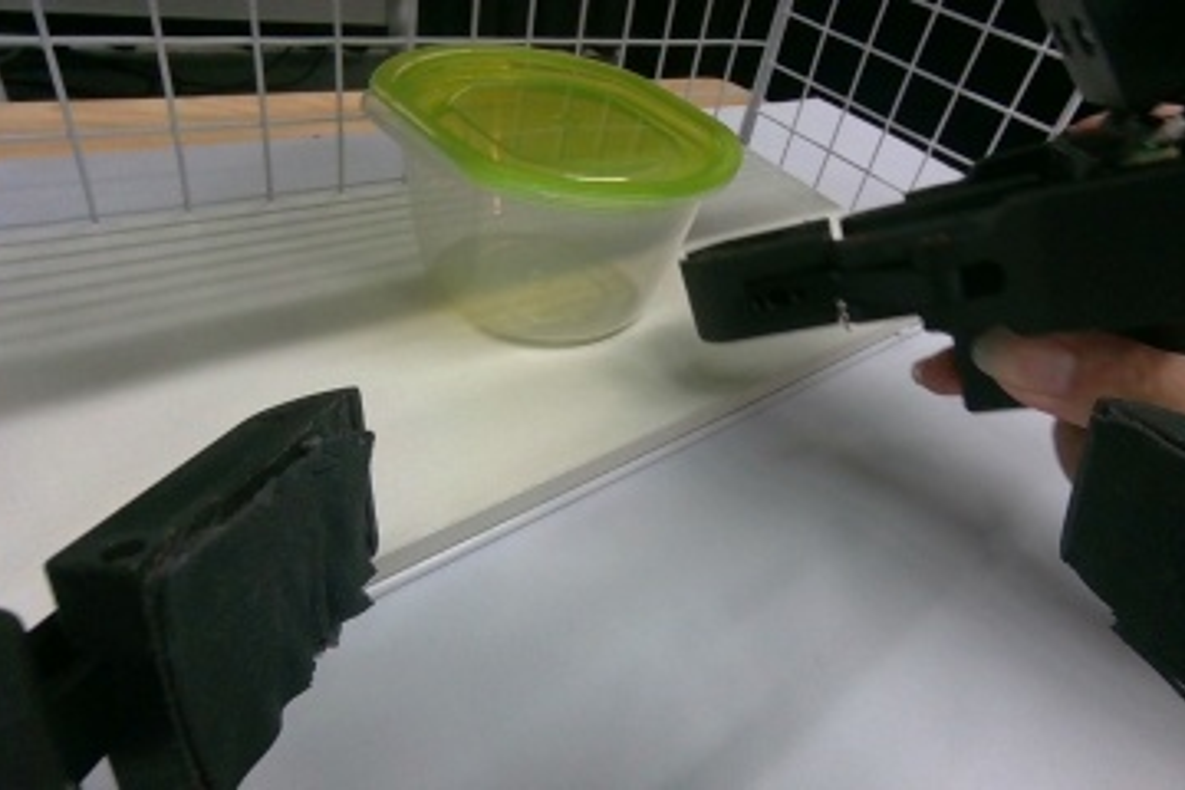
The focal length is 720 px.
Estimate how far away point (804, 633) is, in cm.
18.6
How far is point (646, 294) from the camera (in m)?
0.231
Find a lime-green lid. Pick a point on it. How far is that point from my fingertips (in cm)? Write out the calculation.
Where the fingertips would meet: at (713, 442), depth ≈ 11.4 cm
Lime-green lid: at (561, 130), depth ≈ 23.8 cm
Forward = object depth - fingertip depth = 23.8 - 11.4 = 12.4 cm
Right of the fingertips ≈ -4.0 cm
Down from the fingertips ≈ -9.6 cm
Total distance = √(forward² + right² + down²) = √(12.4² + (-4.0)² + (-9.6)²) = 16.2 cm
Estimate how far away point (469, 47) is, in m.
0.228
